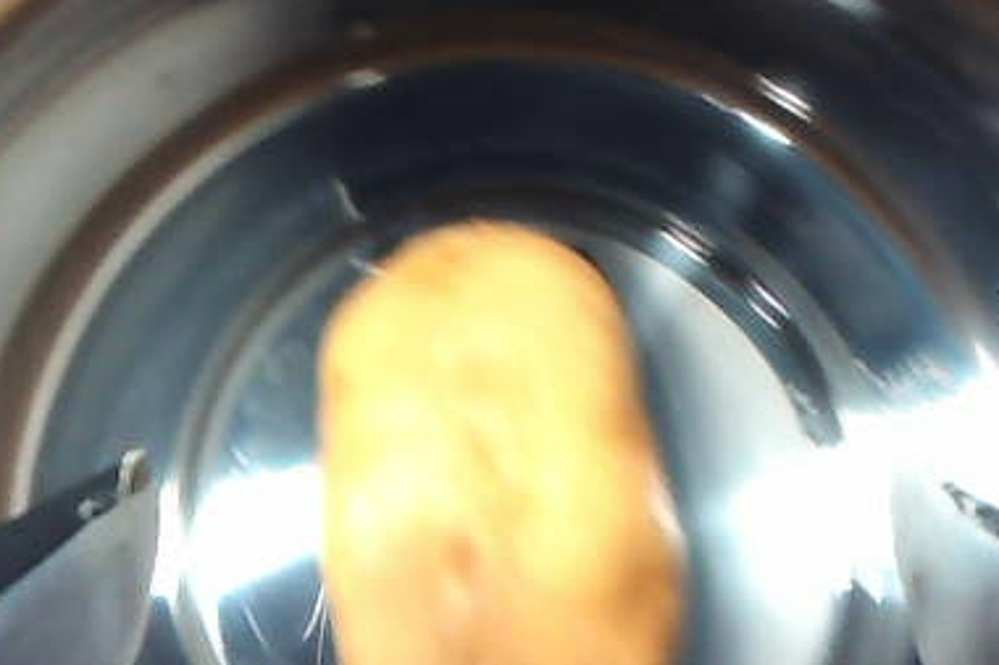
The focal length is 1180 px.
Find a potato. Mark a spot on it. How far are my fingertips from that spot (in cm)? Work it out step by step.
Where the fingertips would meet: at (532, 488), depth ≈ 13.4 cm
Potato: at (503, 540), depth ≈ 17.5 cm
Forward = object depth - fingertip depth = 17.5 - 13.4 = 4.1 cm
Right of the fingertips ≈ -0.4 cm
Down from the fingertips ≈ 1.6 cm
Distance = sqrt(forward^2 + right^2 + down^2) = sqrt(4.1^2 + (-0.4)^2 + 1.6^2) = 4.4 cm
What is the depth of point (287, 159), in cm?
23.8
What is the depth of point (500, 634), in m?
0.173
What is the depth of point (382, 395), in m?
0.184
